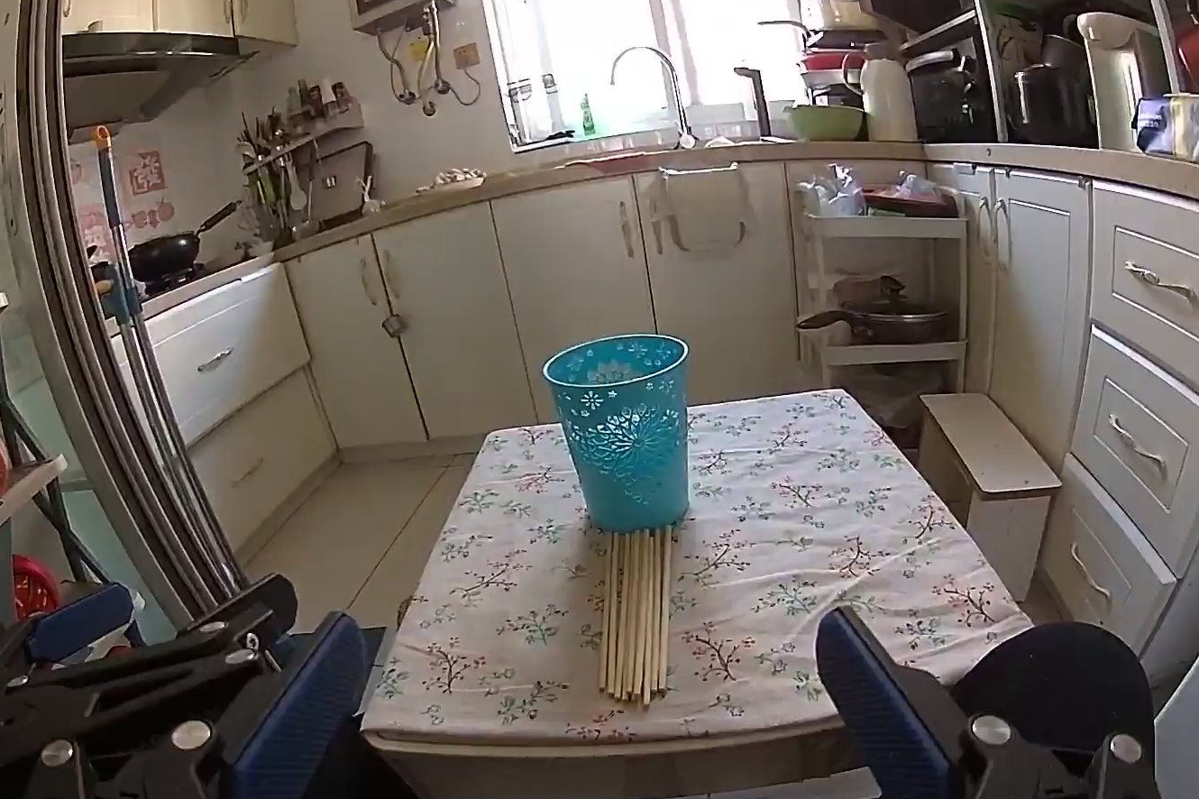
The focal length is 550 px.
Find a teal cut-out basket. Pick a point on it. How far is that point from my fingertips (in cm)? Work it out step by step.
Where the fingertips would meet: pixel (597, 615), depth: about 12.9 cm
Teal cut-out basket: pixel (617, 390), depth: about 43.7 cm
Forward = object depth - fingertip depth = 43.7 - 12.9 = 30.8 cm
Right of the fingertips: about 1.8 cm
Down from the fingertips: about -9.4 cm
Distance = sqrt(forward^2 + right^2 + down^2) = sqrt(30.8^2 + 1.8^2 + (-9.4)^2) = 32.3 cm
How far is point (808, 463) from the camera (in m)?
0.57
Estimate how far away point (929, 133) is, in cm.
109.4
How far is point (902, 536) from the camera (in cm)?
42.8
